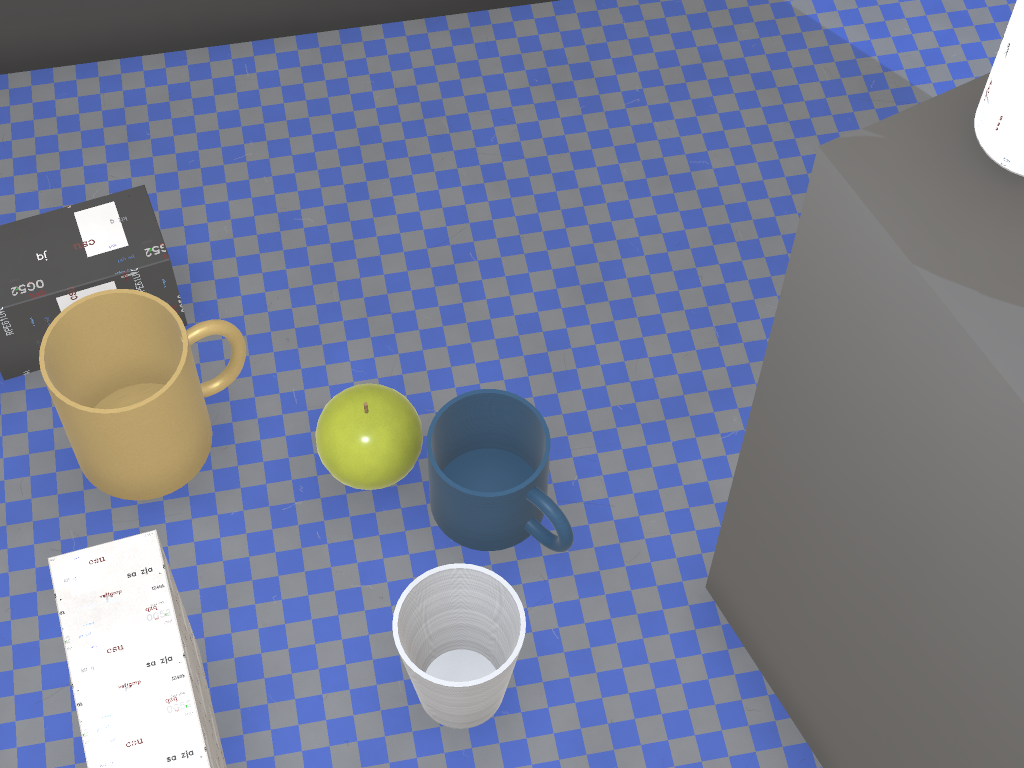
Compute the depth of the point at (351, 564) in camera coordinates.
about 114.2 centimeters
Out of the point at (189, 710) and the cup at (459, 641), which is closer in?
the point at (189, 710)
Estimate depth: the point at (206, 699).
about 103.6 centimeters
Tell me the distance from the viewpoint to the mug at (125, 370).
about 118.9 centimeters
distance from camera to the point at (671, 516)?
about 116.3 centimeters
